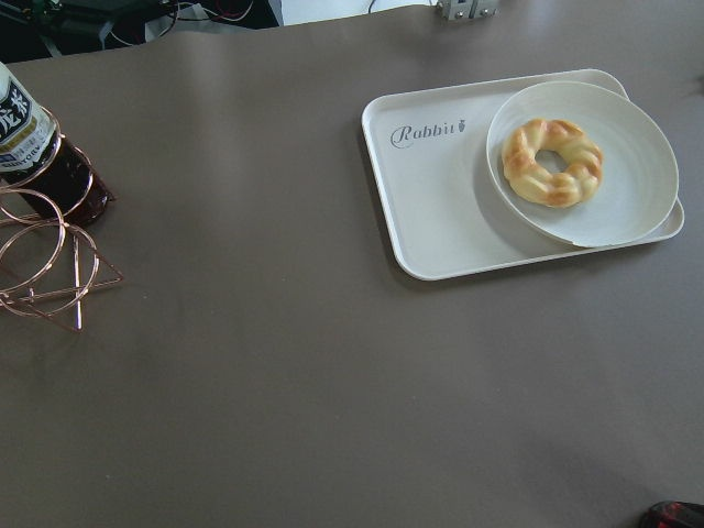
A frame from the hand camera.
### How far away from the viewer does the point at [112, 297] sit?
Approximately 483 millimetres

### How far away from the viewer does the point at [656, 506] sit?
Approximately 424 millimetres

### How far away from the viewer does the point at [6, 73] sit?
Approximately 364 millimetres

